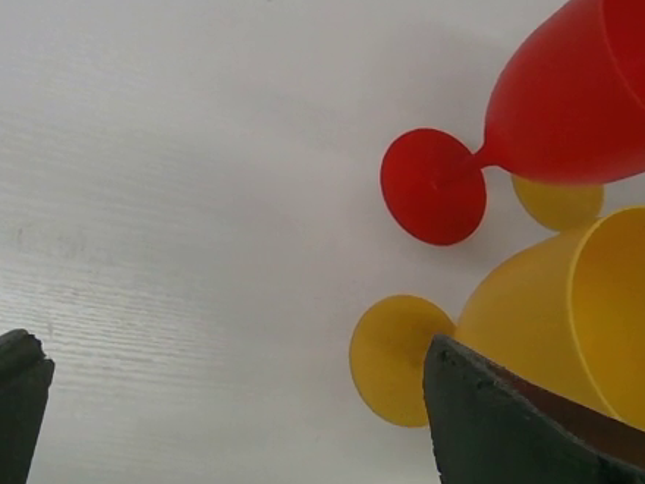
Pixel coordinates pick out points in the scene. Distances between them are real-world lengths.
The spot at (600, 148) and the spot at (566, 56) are 3.9 cm apart.
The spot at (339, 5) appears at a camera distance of 41.1 cm.
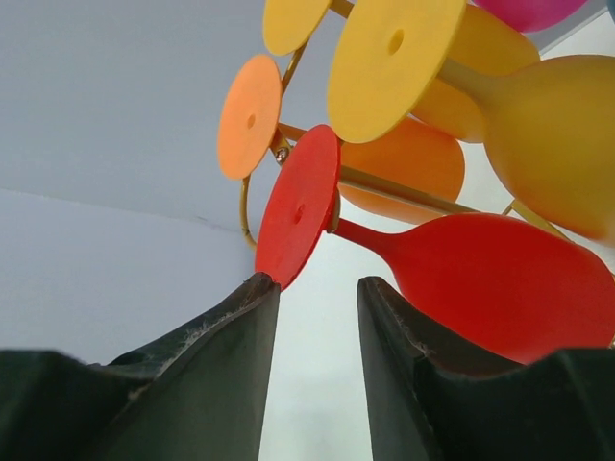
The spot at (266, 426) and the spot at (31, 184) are 70.2 cm apart.
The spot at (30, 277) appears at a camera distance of 85.4 cm.
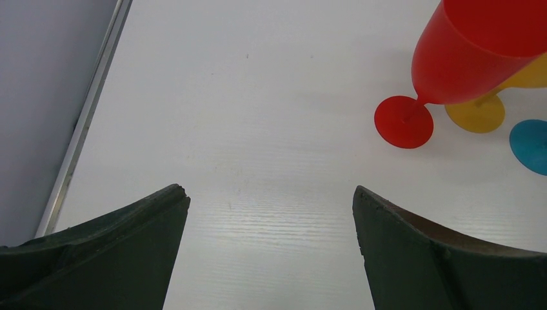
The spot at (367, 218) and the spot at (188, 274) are 24.3 cm apart.
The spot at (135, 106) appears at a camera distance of 37.5 cm.
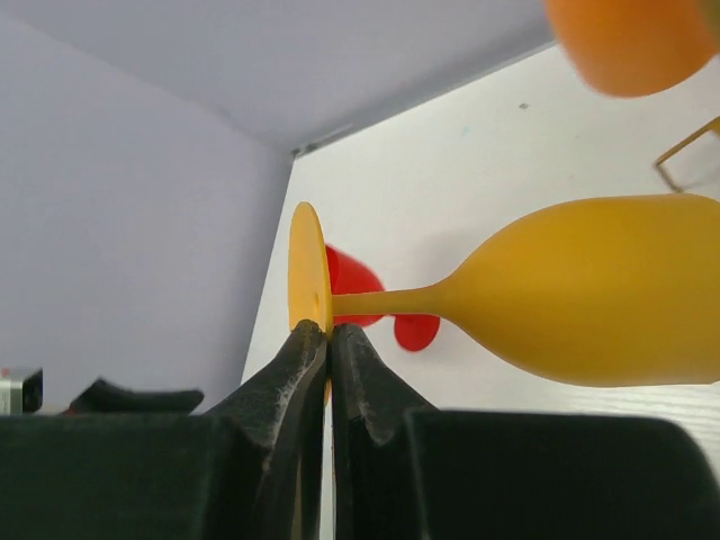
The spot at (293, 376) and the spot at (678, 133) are 47.7 cm apart.
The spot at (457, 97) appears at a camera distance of 67.6 cm.
